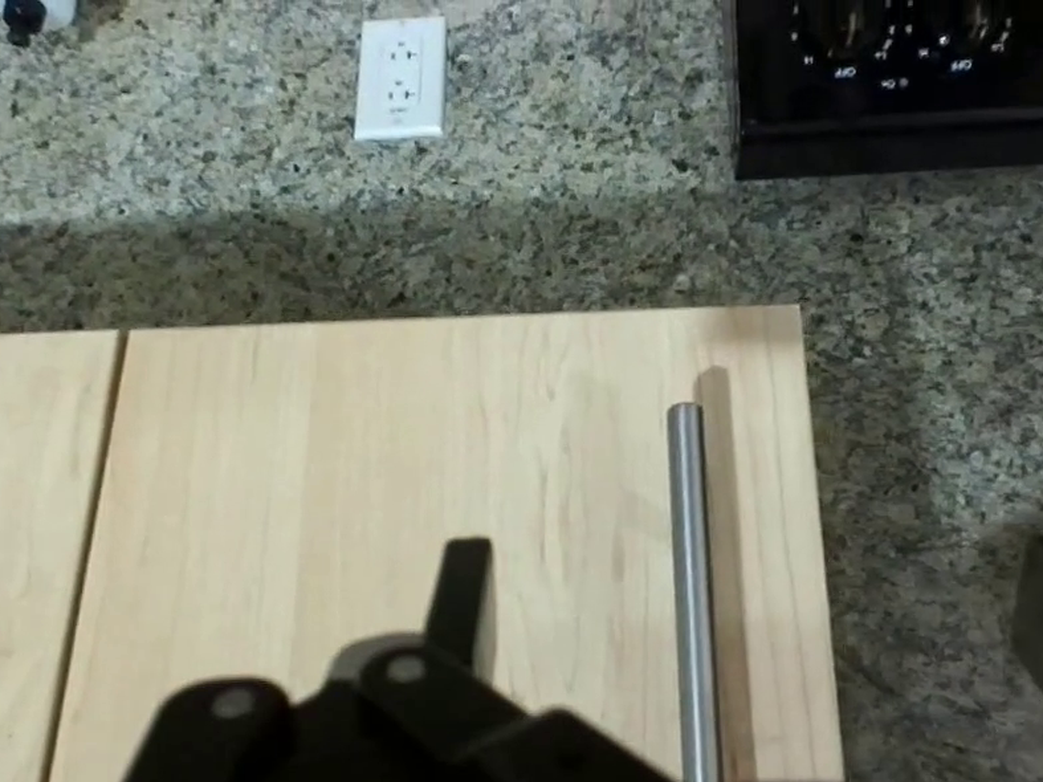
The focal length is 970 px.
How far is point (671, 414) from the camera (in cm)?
31.1
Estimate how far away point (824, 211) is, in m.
0.704
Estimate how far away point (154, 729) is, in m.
0.103
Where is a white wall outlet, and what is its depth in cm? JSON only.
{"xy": [402, 81], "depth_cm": 76.6}
